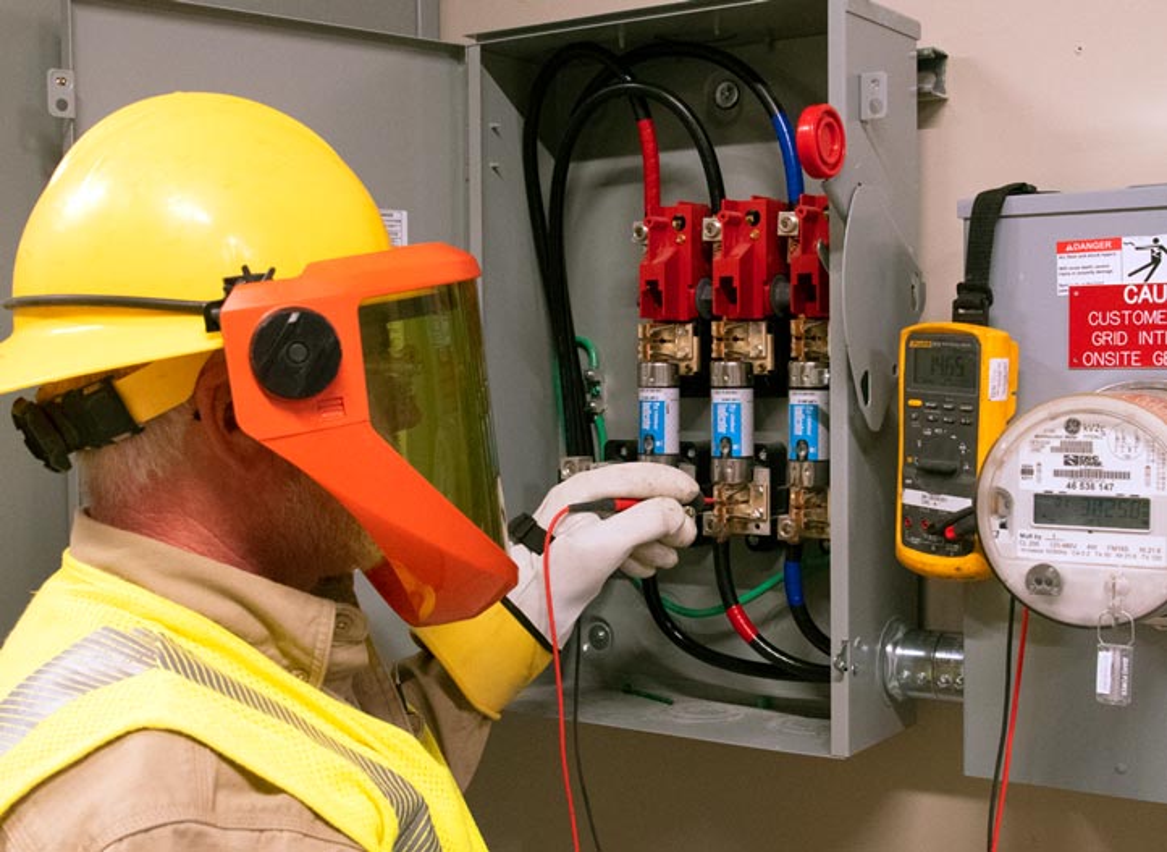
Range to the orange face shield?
Somewhere near 1.41 metres.
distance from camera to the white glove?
It's 1.76 metres away.
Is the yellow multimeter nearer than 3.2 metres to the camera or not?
Yep.
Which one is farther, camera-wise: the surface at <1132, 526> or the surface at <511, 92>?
The surface at <511, 92>, I'd say.
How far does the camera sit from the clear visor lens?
Looks like 1.45 metres.
